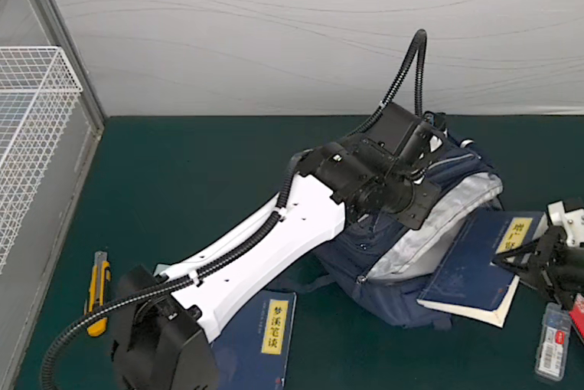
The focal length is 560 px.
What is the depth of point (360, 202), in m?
0.573
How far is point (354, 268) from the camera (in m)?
0.856
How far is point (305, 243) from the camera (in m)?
0.542
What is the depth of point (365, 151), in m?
0.630
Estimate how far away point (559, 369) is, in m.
0.873
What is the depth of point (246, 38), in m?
1.109
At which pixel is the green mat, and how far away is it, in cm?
(138, 168), 115.9 cm
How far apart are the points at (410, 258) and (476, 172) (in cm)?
16.7
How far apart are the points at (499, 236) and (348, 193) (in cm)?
35.3
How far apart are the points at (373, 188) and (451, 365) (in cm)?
46.8
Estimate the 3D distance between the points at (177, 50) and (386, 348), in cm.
69.9
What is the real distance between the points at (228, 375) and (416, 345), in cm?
30.1
